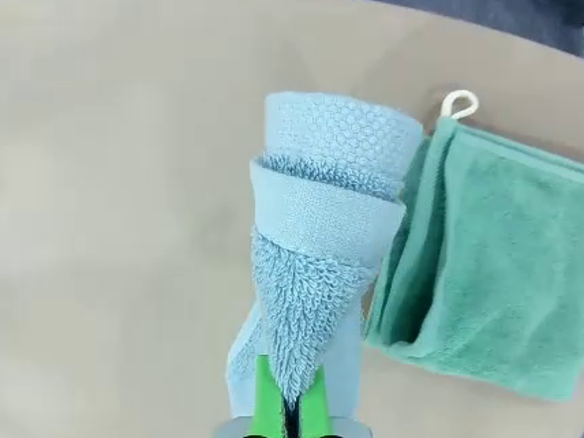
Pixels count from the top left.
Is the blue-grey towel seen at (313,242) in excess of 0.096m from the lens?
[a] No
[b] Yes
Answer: [b] Yes
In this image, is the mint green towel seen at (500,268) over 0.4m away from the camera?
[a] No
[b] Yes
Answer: [a] No
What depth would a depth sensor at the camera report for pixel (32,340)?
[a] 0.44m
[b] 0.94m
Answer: [a] 0.44m
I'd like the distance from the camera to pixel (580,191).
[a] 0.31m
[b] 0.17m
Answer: [a] 0.31m
